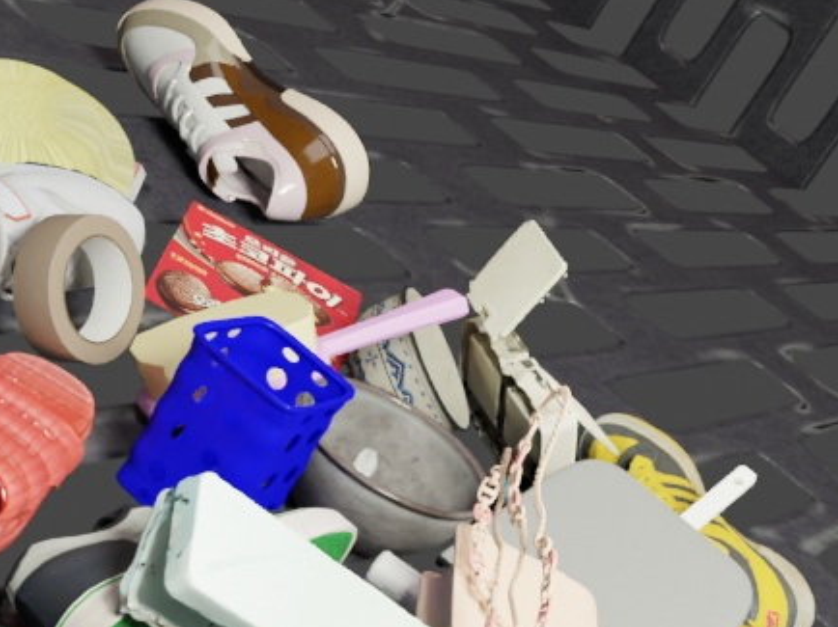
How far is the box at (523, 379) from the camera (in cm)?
132.1
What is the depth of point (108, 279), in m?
1.10
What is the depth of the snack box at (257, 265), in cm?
135.3
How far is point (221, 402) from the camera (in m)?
1.01
